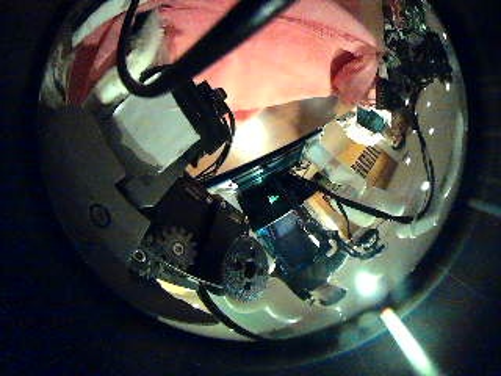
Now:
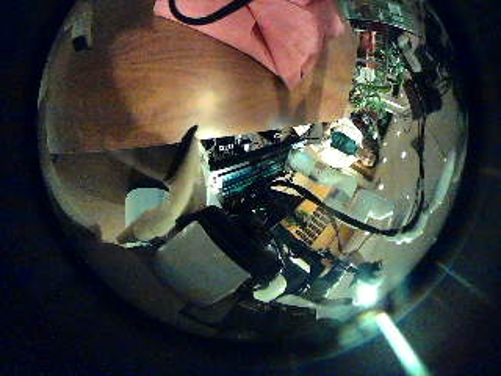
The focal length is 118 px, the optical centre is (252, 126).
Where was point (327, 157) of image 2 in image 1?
[353, 134]
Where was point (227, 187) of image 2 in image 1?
[243, 186]
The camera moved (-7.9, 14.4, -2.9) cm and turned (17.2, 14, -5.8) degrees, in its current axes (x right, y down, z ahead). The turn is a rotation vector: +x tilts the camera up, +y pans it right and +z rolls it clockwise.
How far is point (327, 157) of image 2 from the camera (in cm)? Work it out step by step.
Same point in image 1: (353, 134)
Lens distortion: too large to triangulate
Depth ≈ 110.9 cm
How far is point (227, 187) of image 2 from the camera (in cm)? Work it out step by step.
Same point in image 1: (243, 186)
Lens distortion: small
With the camera's turn undone = (243, 186) rotated by (-17.2, -14, 5.8) degrees = (196, 244)
Shift in y = 244 - 187 = 57 px
Pixels from centre = 244 - 126 = 118 px
Depth = (focal length * move down - pixels from centre * move ahead) / shift = (118 * 14.4 - 118 * (-2.9)) / 57 = (1699.2 - (-342.2)) / 57 = 2041.4 / 57 = 35.8 cm
